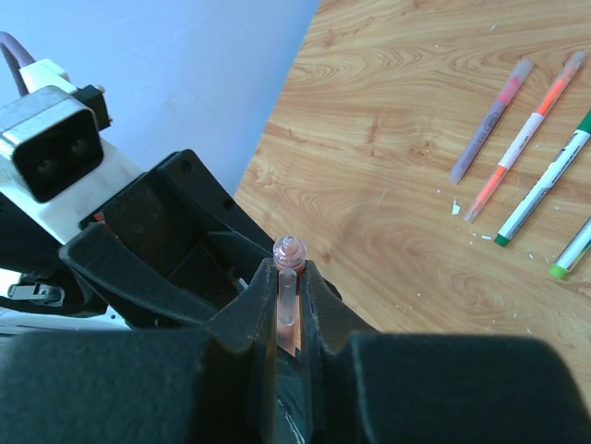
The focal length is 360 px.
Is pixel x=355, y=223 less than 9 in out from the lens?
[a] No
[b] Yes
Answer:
a
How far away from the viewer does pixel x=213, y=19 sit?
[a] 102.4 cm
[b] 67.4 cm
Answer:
b
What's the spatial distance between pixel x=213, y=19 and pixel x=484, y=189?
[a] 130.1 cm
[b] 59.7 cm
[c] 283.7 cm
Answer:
b
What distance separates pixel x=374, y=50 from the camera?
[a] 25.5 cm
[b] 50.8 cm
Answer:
b
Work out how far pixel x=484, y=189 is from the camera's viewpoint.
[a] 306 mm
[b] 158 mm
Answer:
a
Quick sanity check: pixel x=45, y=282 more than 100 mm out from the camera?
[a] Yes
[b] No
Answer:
a
